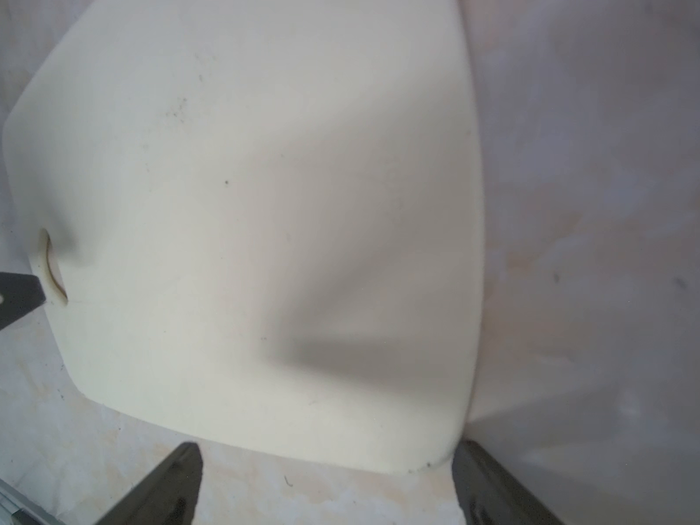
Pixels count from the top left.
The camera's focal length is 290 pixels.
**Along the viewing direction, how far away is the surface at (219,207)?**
0.106 m

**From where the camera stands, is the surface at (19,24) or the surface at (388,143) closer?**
the surface at (388,143)

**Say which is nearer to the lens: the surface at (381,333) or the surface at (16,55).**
the surface at (381,333)

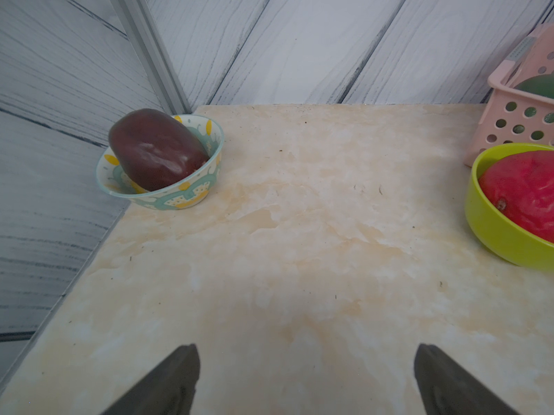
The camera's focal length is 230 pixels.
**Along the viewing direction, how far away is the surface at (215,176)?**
0.242 m

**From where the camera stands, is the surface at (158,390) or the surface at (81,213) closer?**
the surface at (158,390)

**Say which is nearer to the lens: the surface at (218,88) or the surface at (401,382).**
the surface at (401,382)

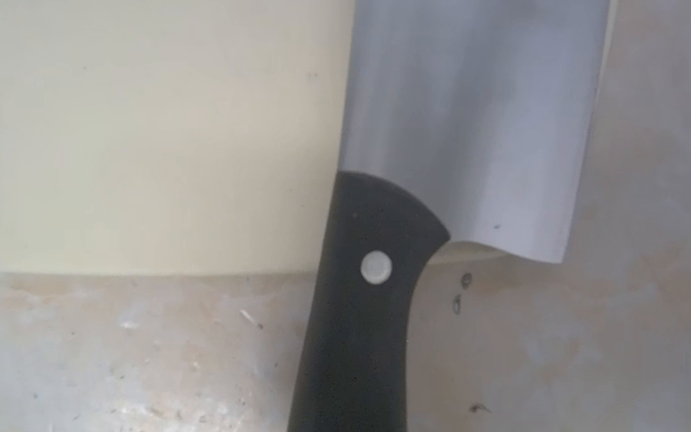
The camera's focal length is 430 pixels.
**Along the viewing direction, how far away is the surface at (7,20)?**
0.120 m

